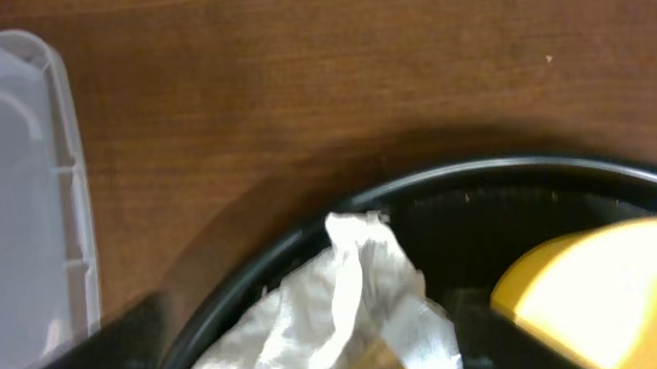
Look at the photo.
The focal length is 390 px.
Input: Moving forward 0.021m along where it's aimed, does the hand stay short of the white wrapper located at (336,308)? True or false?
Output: true
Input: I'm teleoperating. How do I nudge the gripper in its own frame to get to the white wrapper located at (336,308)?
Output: 0.010m to the right, 0.044m down, 0.043m forward
